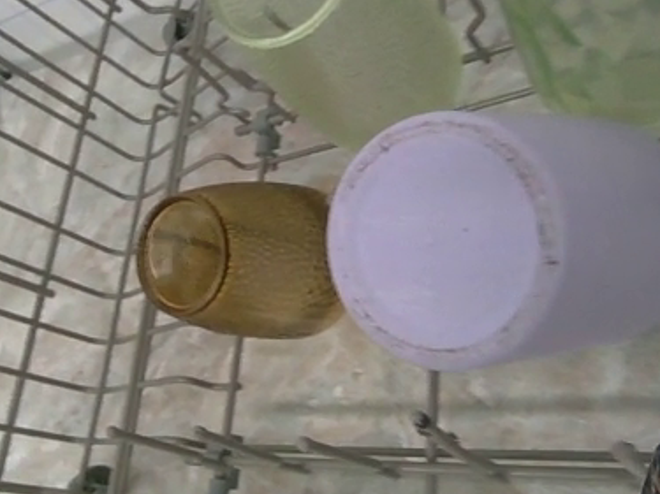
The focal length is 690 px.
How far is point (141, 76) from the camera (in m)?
0.58
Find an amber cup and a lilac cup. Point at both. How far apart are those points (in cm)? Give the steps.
Amber cup: pixel (233, 259), depth ≈ 25.9 cm
Lilac cup: pixel (497, 241), depth ≈ 15.0 cm
Gap in the image plane ≈ 6.7 cm
Depth gap = 25.9 − 15.0 = 10.9 cm
Distance = √(gap in the image plane² + depth gap²) = √(6.7² + 10.9²) = 12.8 cm
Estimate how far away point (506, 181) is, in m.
0.15
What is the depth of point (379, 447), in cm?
31.3
